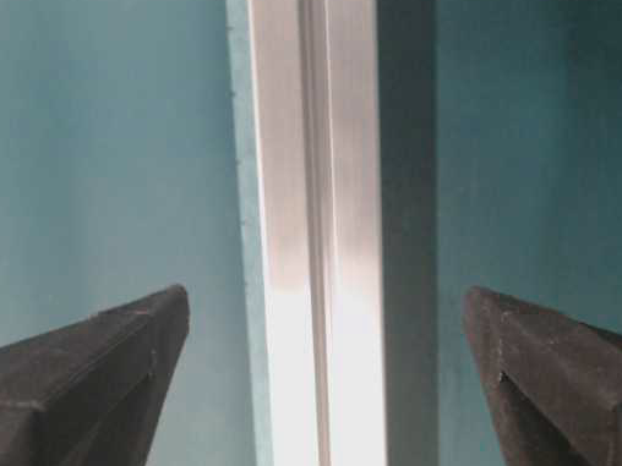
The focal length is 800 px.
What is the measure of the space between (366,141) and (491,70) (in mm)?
77

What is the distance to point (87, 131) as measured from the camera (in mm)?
247

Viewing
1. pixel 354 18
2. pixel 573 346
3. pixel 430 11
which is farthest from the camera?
pixel 430 11

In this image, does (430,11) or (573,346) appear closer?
(573,346)

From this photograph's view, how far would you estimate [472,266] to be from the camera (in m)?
0.25

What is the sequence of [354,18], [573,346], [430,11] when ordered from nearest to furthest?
[573,346] < [354,18] < [430,11]

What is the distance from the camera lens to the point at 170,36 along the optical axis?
0.24 m

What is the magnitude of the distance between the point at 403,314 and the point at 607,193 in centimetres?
7.4

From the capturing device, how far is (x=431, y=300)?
256 mm

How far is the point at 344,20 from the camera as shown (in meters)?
0.18

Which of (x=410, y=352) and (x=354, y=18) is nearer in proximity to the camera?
(x=354, y=18)

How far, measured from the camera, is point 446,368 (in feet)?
0.85

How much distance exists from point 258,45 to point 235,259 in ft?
0.30

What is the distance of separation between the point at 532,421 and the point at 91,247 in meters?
0.17

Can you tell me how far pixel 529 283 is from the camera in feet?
0.84

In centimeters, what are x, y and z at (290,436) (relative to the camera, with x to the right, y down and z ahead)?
(-0.5, 5.1, 19.6)

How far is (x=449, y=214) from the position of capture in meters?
0.25

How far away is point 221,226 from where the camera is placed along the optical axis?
0.25 meters

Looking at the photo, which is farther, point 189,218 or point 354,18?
point 189,218

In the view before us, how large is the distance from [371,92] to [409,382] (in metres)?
0.12

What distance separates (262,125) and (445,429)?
0.14m

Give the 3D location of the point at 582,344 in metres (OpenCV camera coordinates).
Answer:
(0.038, 0.015, 0.109)

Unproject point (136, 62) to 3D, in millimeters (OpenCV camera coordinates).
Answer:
(-53, -51, 243)
